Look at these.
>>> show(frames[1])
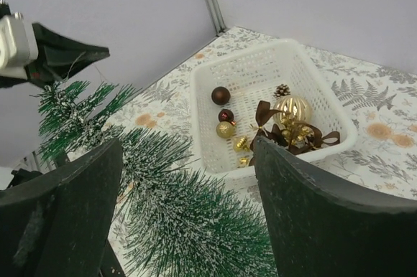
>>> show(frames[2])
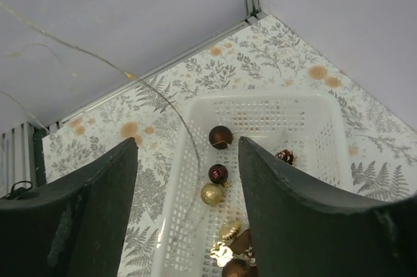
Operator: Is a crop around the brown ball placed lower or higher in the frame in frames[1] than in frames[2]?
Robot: higher
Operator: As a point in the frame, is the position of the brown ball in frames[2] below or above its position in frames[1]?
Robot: below
